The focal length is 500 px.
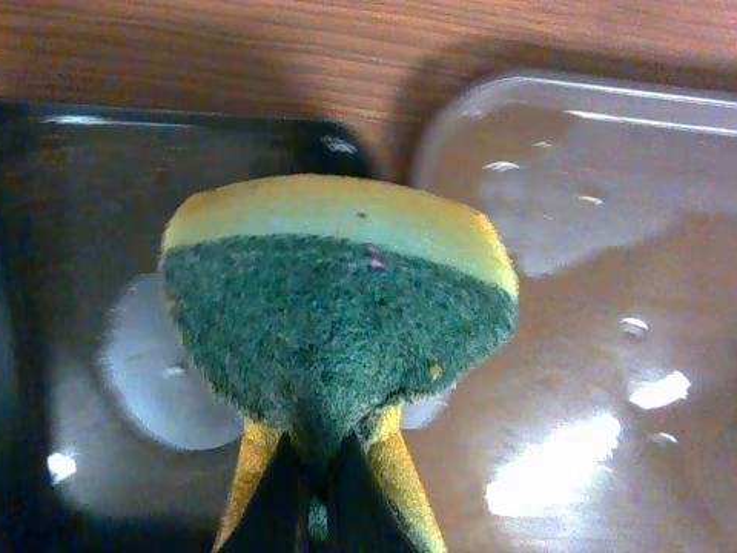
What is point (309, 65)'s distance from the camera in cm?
22.5

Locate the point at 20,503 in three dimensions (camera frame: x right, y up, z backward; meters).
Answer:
(-0.190, -0.124, -0.254)

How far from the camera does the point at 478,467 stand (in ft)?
0.988

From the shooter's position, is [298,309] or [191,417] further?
[191,417]

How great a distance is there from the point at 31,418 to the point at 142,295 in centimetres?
9.4

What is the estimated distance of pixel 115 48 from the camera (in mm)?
213

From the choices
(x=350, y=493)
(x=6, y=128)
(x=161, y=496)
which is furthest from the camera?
(x=161, y=496)

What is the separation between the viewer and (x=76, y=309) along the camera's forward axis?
0.244m

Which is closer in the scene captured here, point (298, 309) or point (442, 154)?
point (298, 309)

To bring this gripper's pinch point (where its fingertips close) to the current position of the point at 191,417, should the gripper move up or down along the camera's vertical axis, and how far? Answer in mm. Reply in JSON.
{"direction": "down", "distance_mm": 44}

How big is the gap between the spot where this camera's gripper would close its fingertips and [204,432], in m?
0.203

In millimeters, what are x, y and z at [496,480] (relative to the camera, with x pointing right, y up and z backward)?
(76, -122, -305)

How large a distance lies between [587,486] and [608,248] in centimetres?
15.0

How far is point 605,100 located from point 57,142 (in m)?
0.257

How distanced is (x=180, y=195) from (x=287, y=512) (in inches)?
7.85

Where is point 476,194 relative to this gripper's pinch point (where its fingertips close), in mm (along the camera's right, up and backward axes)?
(62, 74, -156)

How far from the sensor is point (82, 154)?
0.222 meters

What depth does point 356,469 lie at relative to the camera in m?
0.075

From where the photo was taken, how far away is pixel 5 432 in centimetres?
24.0

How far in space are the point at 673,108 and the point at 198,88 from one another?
22.3 cm

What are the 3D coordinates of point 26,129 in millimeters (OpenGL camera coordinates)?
(-157, 67, -215)

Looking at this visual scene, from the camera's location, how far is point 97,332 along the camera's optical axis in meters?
0.249

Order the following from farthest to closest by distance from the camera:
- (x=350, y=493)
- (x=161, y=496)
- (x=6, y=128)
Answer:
(x=161, y=496), (x=6, y=128), (x=350, y=493)

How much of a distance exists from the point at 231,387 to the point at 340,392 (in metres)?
0.019

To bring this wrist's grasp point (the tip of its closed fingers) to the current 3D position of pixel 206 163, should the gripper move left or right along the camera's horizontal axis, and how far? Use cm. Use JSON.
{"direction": "left", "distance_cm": 6.7}

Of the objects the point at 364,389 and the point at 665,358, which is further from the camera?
the point at 665,358

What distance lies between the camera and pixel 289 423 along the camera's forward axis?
0.277 feet
